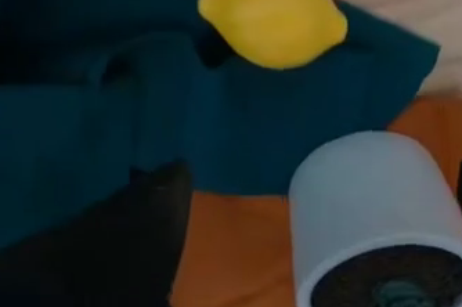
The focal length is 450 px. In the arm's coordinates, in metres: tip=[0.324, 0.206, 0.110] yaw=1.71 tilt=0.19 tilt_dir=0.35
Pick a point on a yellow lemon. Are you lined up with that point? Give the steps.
Yellow lemon: pixel (273, 15)
Where the gripper would land: (304, 47)
Error right in the image ≈ -0.012 m
Error up in the image ≈ 0.013 m
Image right, in the arm's axes = (cos(yaw), sin(yaw)) = (cos(1.71), sin(1.71)) = (-0.139, 0.990)
Image up, in the arm's axes = (-sin(yaw), cos(yaw)) = (-0.990, -0.139)
Move = error right · image right + error up · image up = -0.012 · (-0.139, 0.990) + 0.013 · (-0.990, -0.139) = (-0.011, -0.014) m
Goal = tip + move = (0.324, 0.206) + (-0.011, -0.014) = (0.313, 0.192) m
Length of the move = √((-0.011)² + (-0.014)²) = 0.018 m
Lined up (within 0.02 m)? 0.018 < 0.02, so yes
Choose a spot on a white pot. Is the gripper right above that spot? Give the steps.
White pot: pixel (386, 226)
Where the gripper would land: (304, 47)
Error right in the image ≈ 0.034 m
Error up in the image ≈ -0.071 m
Image right, in the arm's axes = (cos(yaw), sin(yaw)) = (cos(1.71), sin(1.71)) = (-0.139, 0.990)
Image up, in the arm's axes = (-sin(yaw), cos(yaw)) = (-0.990, -0.139)
Move = error right · image right + error up · image up = 0.034 · (-0.139, 0.990) + (-0.071) · (-0.990, -0.139) = (0.066, 0.044) m
Goal = tip + move = (0.324, 0.206) + (0.066, 0.044) = (0.390, 0.250) m
Length of the move = √(0.066² + 0.044²) = 0.079 m
Lined up (within 0.02 m)? 0.079 ≥ 0.02, so no
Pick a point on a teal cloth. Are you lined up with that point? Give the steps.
Teal cloth: pixel (6, 101)
Where the gripper would land: (304, 47)
Error right in the image ≈ -0.126 m
Error up in the image ≈ -0.022 m
Image right, in the arm's axes = (cos(yaw), sin(yaw)) = (cos(1.71), sin(1.71)) = (-0.139, 0.990)
Image up, in the arm's axes = (-sin(yaw), cos(yaw)) = (-0.990, -0.139)
Move = error right · image right + error up · image up = -0.126 · (-0.139, 0.990) + (-0.022) · (-0.990, -0.139) = (0.039, -0.122) m
Goal = tip + move = (0.324, 0.206) + (0.039, -0.122) = (0.363, 0.084) m
Length of the move = √(0.039² + (-0.122)²) = 0.128 m
Lined up (within 0.02 m)? 0.128 ≥ 0.02, so no
